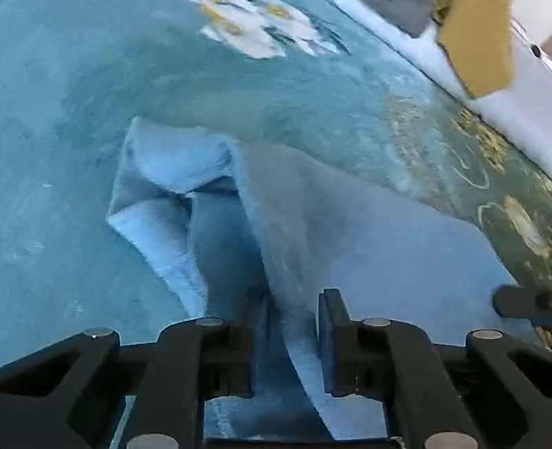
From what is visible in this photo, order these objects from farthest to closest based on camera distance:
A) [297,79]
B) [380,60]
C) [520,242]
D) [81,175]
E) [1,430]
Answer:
1. [380,60]
2. [520,242]
3. [297,79]
4. [81,175]
5. [1,430]

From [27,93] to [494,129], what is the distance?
0.58m

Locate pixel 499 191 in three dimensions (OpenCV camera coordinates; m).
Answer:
(0.237, -0.032, 0.507)

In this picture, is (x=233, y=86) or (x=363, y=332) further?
(x=233, y=86)

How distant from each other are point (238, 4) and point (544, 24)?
1.83 meters

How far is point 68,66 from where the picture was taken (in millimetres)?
247

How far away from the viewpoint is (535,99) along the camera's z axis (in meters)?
0.71

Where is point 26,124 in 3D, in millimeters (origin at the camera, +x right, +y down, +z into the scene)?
(-114, -43, 209)

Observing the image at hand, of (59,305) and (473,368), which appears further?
(59,305)

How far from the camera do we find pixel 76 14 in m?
0.28

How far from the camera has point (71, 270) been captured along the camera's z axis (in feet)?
0.60

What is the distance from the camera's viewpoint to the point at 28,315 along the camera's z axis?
0.16 meters

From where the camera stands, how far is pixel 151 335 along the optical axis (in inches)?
7.44

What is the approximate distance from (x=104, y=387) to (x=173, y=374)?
1.5cm

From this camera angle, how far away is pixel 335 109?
0.39 metres

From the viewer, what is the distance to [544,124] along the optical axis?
24.81 inches

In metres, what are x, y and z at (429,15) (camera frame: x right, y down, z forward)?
(0.184, -0.250, 0.557)

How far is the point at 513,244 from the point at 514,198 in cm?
10.2

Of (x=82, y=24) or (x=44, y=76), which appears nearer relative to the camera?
(x=44, y=76)

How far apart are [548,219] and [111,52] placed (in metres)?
0.52

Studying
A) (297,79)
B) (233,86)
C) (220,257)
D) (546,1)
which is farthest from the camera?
(546,1)

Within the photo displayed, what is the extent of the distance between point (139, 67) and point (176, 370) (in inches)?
9.41

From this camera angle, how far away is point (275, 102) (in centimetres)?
34.9
